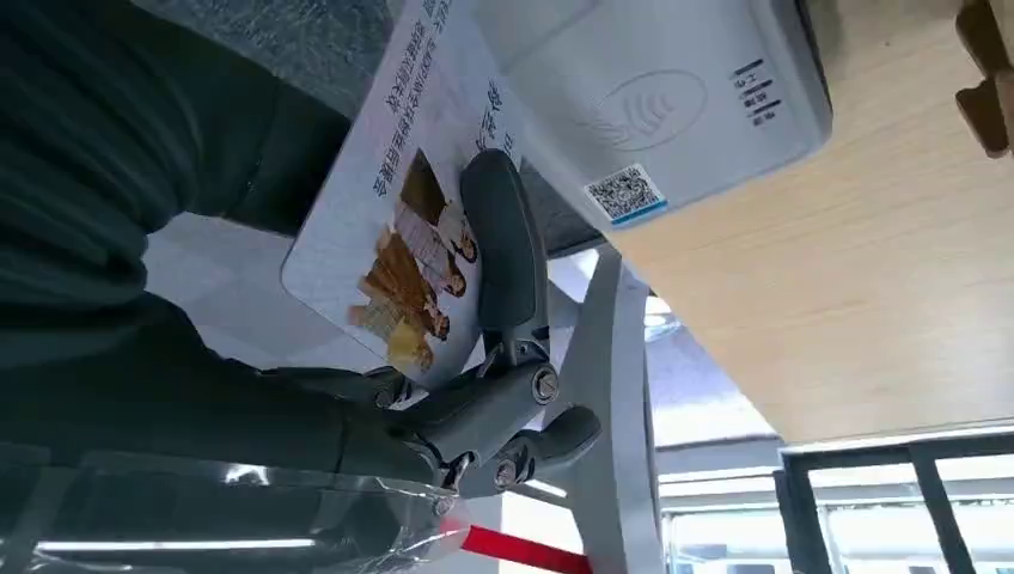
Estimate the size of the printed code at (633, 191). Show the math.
Real size ≈ 2.0 cm
Edges: (600, 207), (653, 183)
Size in the image = √((653 − 600)² + (207 − 183)²) = 58 px
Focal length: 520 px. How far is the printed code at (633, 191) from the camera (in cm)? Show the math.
Depth = focal length × real size / size in the image = 520 × 2.0 / 58 = 17.9 cm
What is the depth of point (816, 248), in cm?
24.9
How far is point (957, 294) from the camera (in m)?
0.279
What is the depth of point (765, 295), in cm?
28.9
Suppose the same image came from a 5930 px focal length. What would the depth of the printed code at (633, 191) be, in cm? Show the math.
Depth = focal length × real size / size in the image = 5930 × 2.0 / 58 = 204.5 cm
